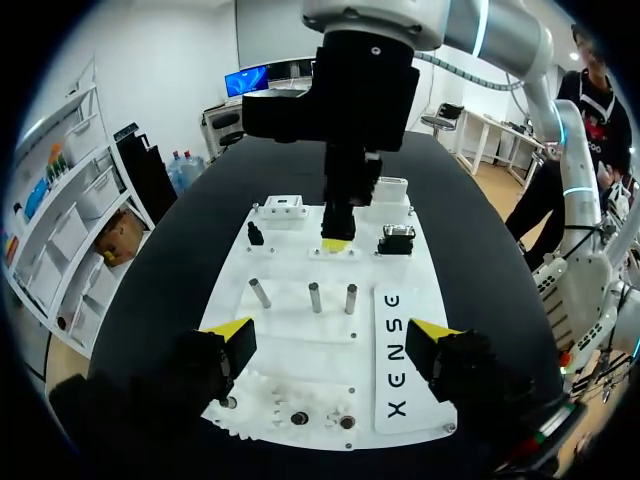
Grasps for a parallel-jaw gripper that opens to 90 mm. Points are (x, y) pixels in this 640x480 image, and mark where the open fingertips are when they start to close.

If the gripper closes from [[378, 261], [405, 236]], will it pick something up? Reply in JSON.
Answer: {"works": true}

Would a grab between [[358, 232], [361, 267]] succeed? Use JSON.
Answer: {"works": false, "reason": "misses"}

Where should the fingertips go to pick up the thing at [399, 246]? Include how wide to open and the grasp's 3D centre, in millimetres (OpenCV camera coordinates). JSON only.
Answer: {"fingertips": [[375, 232], [416, 266]], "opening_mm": 66, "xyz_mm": [74, 5, 231]}

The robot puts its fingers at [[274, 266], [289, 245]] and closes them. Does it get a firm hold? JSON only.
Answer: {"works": false, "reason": "misses"}

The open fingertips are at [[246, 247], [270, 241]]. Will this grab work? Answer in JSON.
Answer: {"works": true}

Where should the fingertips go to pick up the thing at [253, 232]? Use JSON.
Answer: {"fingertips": [[250, 253], [265, 235]]}

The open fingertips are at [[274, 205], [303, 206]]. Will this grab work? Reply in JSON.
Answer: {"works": false, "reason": "too_narrow"}

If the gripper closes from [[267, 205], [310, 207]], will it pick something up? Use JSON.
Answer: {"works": true}

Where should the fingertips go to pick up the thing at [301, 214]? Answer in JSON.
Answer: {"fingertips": [[258, 211], [315, 210]]}

